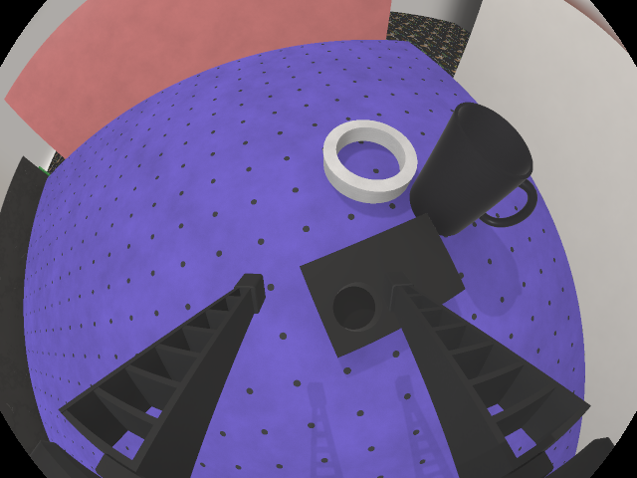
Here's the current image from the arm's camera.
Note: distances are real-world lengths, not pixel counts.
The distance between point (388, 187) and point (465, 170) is 3 inches.
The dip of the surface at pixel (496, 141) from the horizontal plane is 90 deg.
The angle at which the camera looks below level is 71 deg.
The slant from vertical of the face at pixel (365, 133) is 0 deg.
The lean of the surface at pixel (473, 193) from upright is 0 deg.
